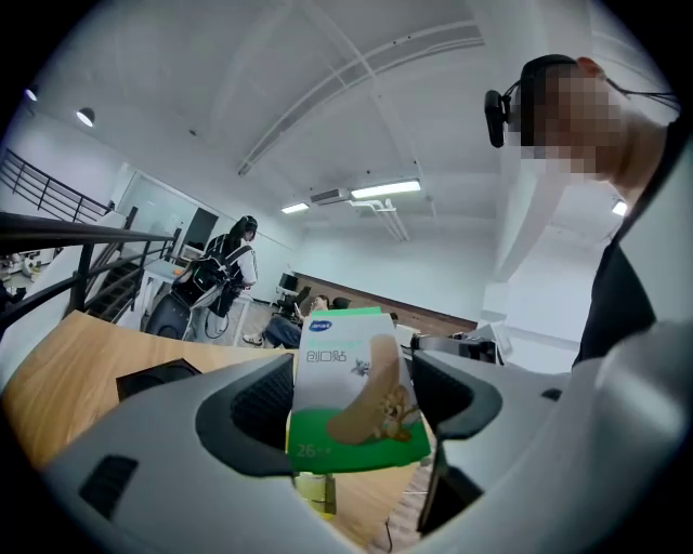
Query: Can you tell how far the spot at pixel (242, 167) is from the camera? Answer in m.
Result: The spot at pixel (242, 167) has a depth from the camera of 3.55 meters.
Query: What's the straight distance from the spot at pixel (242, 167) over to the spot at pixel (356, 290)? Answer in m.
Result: Going straight from the spot at pixel (242, 167) to the spot at pixel (356, 290) covers 4.64 meters.
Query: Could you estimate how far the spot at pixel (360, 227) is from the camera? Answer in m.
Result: The distance between the lens and the spot at pixel (360, 227) is 4.44 meters.
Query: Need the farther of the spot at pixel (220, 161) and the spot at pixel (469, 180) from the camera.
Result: Comparing the spot at pixel (220, 161) with the spot at pixel (469, 180), the object at greater depth is the spot at pixel (220, 161).
